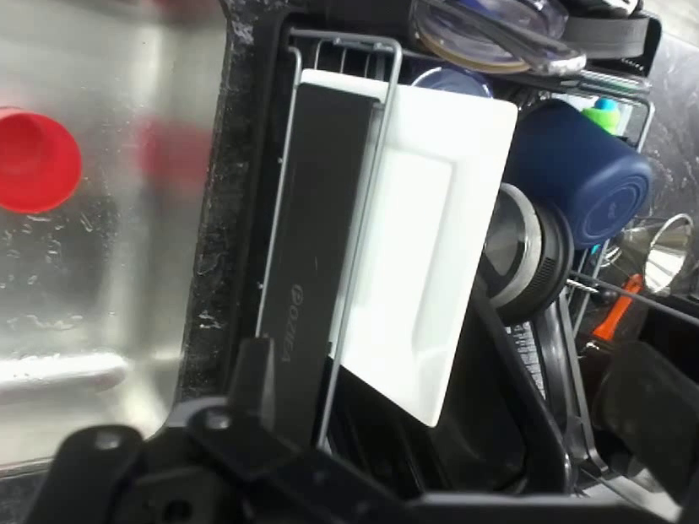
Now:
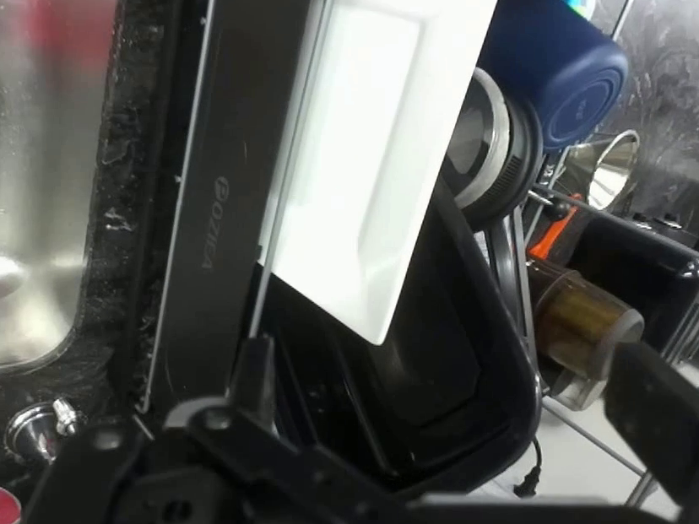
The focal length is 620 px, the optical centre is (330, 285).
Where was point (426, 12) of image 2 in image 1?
[457, 156]
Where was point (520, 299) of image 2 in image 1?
[571, 381]
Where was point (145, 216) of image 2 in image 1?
[233, 317]
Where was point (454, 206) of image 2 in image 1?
[489, 304]
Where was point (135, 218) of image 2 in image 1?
[224, 318]
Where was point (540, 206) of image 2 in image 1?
[587, 294]
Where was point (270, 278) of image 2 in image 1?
[339, 370]
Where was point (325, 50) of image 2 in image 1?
[378, 183]
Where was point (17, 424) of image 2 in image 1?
hidden
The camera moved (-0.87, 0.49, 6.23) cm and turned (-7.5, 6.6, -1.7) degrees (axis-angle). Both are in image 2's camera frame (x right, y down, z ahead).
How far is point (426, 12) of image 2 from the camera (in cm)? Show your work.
Same point in image 1: (457, 156)
Lens distortion: small
Without the rotation = (457, 156) rotated by (7.5, -6.6, 1.7) degrees = (392, 74)
Parallax in y = 74 − 12 = 62 px
Pixels from centre = 74 − 285 = -211 px
Depth = (focal length × move down − pixels from centre × move ahead) ÷ parallax = (620 × 0.49 − (-211) × 6.23) ÷ 62 = (303.8 − (-1314.53)) ÷ 62 = 1618.33 ÷ 62 = 26.1 cm
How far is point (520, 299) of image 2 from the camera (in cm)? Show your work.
Same point in image 1: (571, 381)
Lens distortion: small
Without the rotation = (571, 381) rotated by (7.5, -6.6, 1.7) degrees = (488, 303)
Parallax in x = 488 − 520 = -32 px
Pixels from centre = 488 − 330 = 158 px
Depth = (focal length × move right − pixels from centre × move ahead) ÷ parallax = (620 × (-0.87) − 158 × 6.23) ÷ (-32) = (-539.4 − 984.34) ÷ (-32) = -1523.74 ÷ (-32) = 47.6 cm
